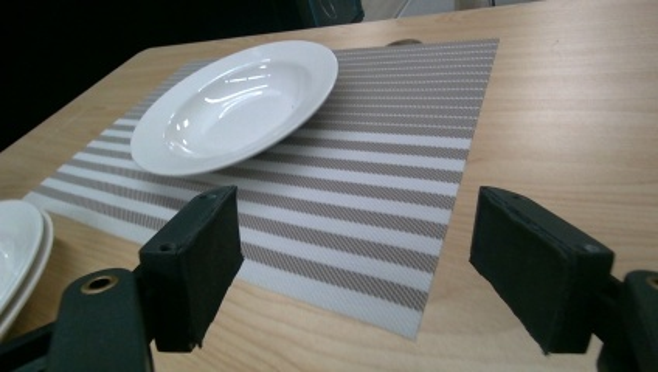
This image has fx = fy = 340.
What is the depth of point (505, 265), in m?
0.079
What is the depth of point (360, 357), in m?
0.167
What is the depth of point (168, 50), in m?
0.627
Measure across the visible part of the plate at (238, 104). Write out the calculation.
Actual size ≈ 20.5 cm
Edge pixels: (133, 158), (336, 57)
Size in pixels = √((336 − 133)² + (158 − 57)²) = 227 px
